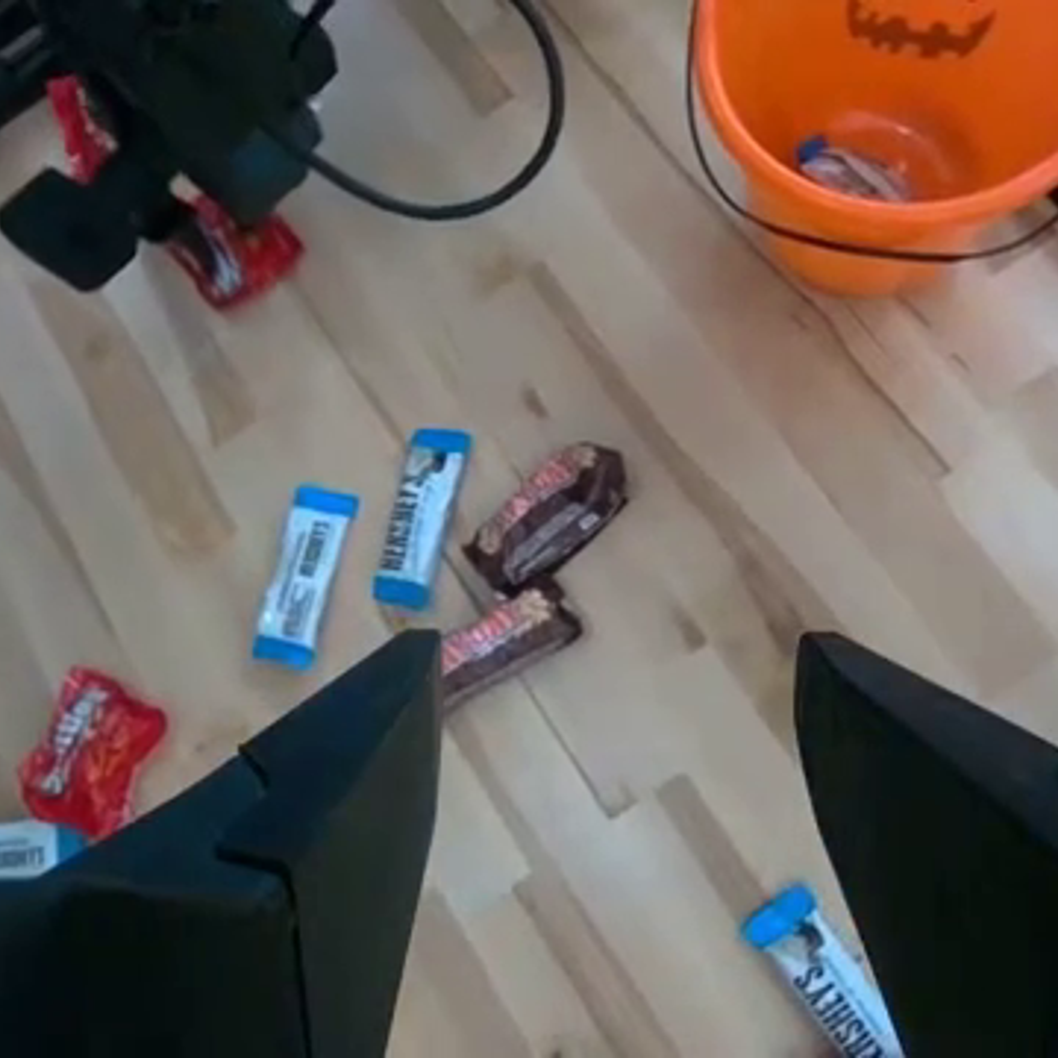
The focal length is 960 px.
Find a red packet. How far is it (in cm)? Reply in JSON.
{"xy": [104, 733], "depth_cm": 48.8}
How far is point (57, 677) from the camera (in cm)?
51.8
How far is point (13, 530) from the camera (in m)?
0.543
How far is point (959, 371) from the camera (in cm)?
47.1
